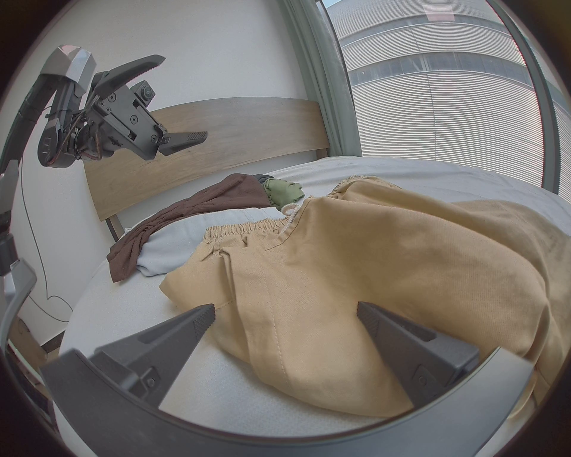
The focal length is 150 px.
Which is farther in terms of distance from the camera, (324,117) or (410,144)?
(324,117)

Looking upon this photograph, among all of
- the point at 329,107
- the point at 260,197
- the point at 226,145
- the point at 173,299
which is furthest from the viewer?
the point at 329,107

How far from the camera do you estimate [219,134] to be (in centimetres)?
68.2

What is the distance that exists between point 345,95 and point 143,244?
4.184 feet

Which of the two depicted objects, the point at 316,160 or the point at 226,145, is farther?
the point at 316,160

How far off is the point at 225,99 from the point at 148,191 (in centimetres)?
61.3

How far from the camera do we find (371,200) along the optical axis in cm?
13.6

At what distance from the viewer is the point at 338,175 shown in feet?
1.481

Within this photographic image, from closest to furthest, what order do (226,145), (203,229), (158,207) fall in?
(203,229)
(158,207)
(226,145)

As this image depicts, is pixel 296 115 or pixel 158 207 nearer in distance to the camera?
pixel 158 207

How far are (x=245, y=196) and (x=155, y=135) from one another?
0.201 meters

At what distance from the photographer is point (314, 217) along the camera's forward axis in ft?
0.456

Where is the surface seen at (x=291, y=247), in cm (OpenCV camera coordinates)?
(0.6, 1.7, 14.5)

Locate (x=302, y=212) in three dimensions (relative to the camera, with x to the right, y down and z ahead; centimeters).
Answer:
(1.7, -1.7, 15.4)

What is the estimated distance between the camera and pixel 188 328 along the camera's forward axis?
0.061 metres

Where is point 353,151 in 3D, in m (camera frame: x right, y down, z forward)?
(0.493, -0.566, 0.998)

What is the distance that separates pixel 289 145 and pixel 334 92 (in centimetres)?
51.8

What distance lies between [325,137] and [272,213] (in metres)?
1.127

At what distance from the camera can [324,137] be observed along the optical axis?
1074mm

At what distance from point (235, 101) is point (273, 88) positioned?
357mm

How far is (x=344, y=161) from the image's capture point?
2.512ft

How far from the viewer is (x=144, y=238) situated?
0.219 metres

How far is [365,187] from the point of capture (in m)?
0.145
